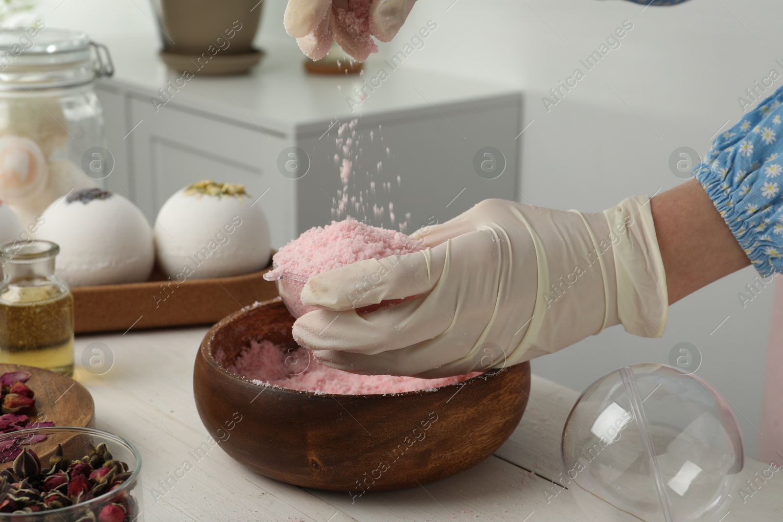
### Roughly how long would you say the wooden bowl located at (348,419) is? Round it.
It measures roughly 15 cm.

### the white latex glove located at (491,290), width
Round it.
9 cm wide.

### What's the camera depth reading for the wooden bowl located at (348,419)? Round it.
Close to 54 cm.

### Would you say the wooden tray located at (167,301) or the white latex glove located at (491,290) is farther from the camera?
The wooden tray is further away.

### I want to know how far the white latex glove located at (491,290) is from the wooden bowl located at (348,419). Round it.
About 11 cm.

